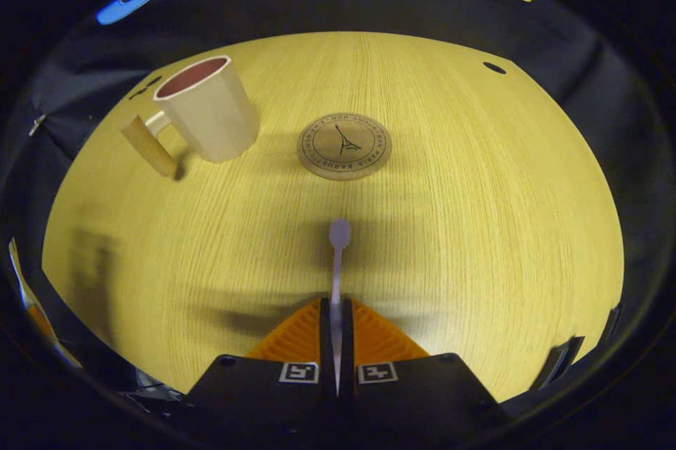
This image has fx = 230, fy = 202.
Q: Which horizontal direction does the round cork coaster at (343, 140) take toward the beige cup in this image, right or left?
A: Left
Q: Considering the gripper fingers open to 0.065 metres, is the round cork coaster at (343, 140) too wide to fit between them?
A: Yes
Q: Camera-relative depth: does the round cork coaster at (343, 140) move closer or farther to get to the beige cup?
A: Closer
